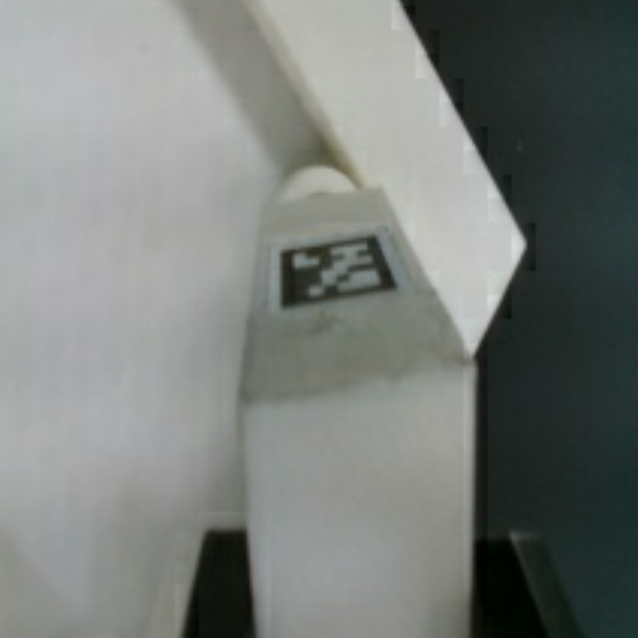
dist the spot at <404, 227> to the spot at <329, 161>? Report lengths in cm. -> 3.2 cm.
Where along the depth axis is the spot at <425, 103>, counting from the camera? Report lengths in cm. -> 13.5 cm.
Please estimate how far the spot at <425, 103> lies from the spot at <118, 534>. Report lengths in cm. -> 12.5 cm.
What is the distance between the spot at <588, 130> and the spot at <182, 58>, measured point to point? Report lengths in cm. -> 14.4 cm.
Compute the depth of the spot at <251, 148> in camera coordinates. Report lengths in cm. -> 15.3 cm.
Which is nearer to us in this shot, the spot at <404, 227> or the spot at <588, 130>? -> The spot at <404, 227>.
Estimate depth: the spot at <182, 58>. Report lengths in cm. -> 14.7 cm.
